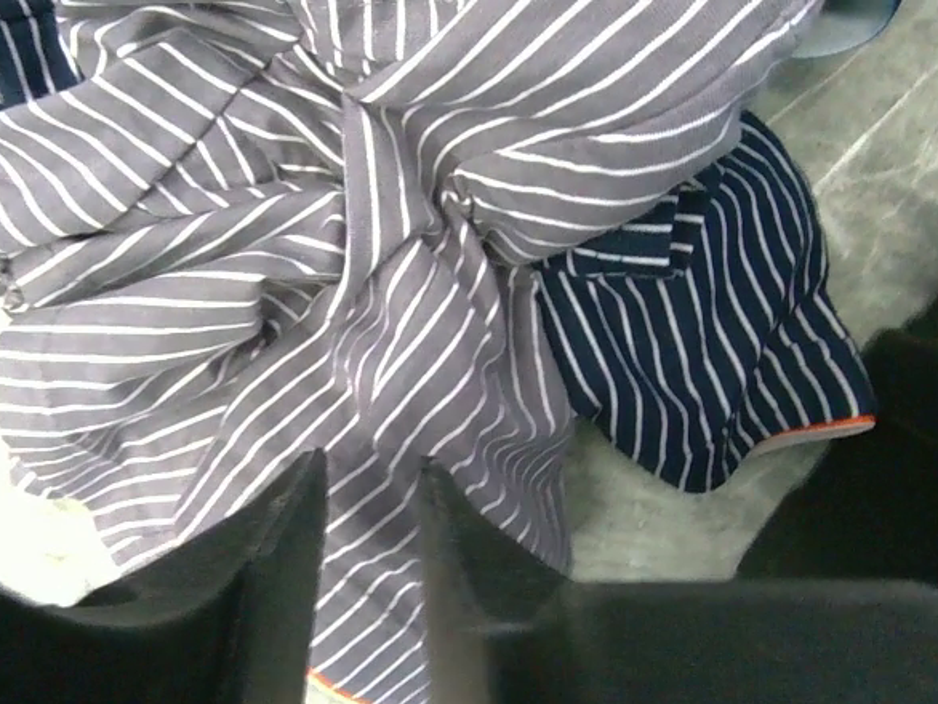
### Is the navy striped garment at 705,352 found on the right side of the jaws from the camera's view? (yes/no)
yes

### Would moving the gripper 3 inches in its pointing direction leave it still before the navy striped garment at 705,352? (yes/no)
no

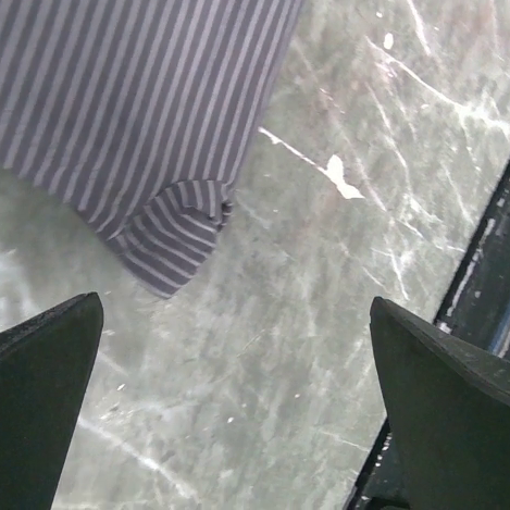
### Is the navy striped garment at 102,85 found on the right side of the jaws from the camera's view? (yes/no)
no

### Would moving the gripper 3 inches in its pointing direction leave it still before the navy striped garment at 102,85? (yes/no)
yes

